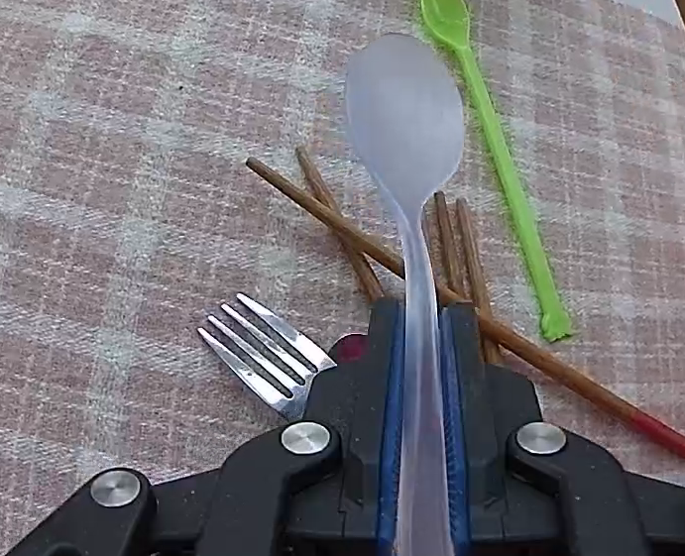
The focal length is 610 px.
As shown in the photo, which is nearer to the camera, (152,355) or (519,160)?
(152,355)

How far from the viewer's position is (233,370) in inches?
7.61

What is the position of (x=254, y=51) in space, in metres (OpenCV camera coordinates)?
(-0.037, -0.089, 0.229)

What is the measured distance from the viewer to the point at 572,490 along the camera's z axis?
2.81 inches

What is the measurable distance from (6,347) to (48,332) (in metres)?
0.016

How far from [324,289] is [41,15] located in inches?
6.15

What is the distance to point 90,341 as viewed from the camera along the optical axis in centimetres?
18.4

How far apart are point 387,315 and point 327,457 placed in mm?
39

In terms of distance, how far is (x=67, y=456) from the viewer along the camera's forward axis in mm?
172

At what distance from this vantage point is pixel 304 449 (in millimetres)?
82

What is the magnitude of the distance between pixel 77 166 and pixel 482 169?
15.7 cm

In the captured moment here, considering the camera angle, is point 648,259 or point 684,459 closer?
point 684,459

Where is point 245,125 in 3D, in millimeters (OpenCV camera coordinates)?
(-37, -55, 219)

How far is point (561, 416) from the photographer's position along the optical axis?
0.719 ft

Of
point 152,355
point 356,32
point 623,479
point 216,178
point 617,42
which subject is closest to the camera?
point 623,479

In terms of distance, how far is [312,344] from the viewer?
0.653 feet

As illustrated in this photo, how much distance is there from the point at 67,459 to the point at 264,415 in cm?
6.5

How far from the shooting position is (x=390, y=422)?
0.293 ft

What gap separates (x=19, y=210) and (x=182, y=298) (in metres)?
0.064

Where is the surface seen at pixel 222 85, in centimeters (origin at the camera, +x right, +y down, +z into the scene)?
(-4.7, -7.1, 22.1)

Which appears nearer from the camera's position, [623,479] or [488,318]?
[623,479]

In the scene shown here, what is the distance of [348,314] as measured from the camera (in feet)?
0.688

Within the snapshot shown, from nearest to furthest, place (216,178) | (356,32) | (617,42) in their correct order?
(216,178) → (356,32) → (617,42)
